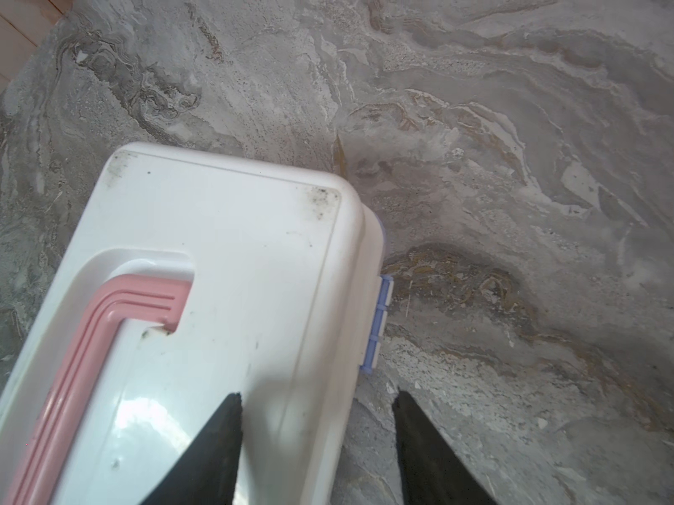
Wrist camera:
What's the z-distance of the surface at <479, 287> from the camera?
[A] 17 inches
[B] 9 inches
[B]
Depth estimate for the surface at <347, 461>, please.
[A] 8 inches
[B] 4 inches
[A]
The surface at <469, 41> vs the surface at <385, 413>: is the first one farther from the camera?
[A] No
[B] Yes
[B]
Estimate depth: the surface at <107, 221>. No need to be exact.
5 inches
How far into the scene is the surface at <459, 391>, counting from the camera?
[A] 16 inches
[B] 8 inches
[B]
